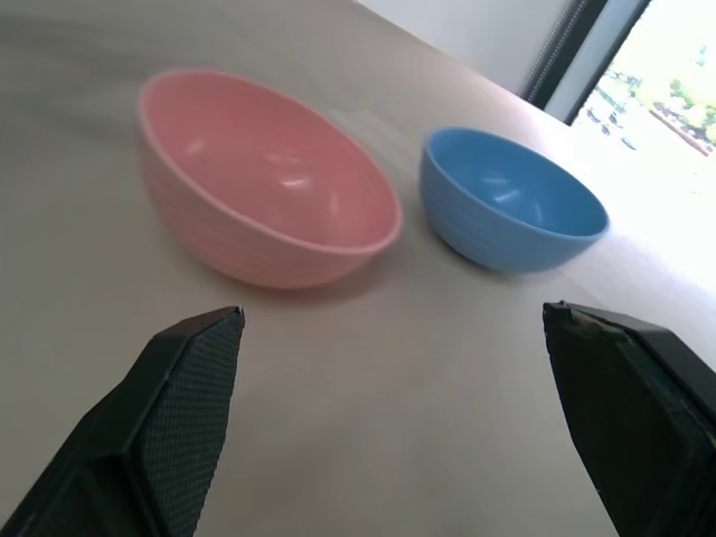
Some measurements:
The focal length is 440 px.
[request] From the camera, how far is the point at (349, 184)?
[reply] roughly 271 mm
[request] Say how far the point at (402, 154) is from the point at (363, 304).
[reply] roughly 194 mm
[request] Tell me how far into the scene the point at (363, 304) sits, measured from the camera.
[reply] roughly 229 mm
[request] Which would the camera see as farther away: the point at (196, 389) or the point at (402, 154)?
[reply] the point at (402, 154)
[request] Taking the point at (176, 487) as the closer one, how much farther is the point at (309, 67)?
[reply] roughly 396 mm
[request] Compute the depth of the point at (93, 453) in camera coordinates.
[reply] roughly 56 mm
